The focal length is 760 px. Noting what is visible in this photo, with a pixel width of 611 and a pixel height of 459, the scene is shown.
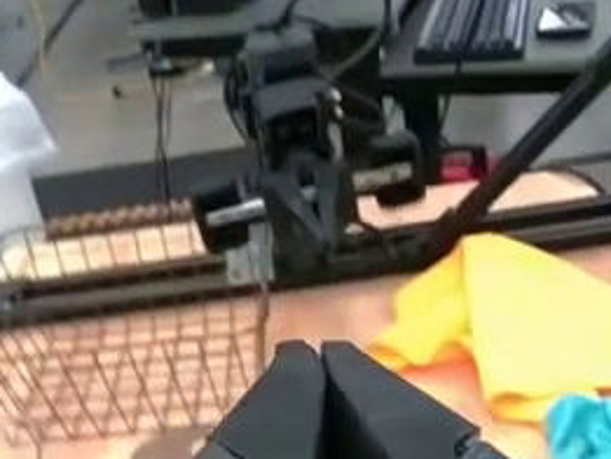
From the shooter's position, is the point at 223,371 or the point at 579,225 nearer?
the point at 223,371

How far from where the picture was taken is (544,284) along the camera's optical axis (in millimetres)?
733

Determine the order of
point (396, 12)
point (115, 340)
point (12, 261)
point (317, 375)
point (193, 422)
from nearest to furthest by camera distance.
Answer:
point (317, 375)
point (193, 422)
point (115, 340)
point (12, 261)
point (396, 12)

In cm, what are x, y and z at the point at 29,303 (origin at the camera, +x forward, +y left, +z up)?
(84.2, 31.5, -8.4)

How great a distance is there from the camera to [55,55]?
14.859 ft

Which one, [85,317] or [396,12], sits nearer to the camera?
[85,317]

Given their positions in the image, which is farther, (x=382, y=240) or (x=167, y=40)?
(x=167, y=40)

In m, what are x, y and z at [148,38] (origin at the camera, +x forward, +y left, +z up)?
(1.311, 0.274, 0.329)

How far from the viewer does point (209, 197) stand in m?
0.608

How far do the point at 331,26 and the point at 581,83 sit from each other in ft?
1.575

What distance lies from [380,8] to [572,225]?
520mm

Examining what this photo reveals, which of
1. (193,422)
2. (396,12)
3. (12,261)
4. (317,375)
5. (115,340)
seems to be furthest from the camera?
(396,12)

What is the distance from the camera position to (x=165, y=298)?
834 millimetres

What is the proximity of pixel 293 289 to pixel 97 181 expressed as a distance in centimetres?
228.4

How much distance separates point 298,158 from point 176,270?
0.996ft

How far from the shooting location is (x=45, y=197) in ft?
9.494

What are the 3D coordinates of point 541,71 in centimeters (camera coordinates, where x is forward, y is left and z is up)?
(112.0, -33.6, 22.5)

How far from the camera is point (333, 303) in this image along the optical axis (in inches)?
31.88

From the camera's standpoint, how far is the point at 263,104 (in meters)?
0.604

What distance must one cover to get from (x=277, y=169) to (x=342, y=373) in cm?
52.7

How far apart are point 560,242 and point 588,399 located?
26.1 centimetres

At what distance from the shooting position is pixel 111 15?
5.084 metres

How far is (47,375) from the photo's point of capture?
0.753m
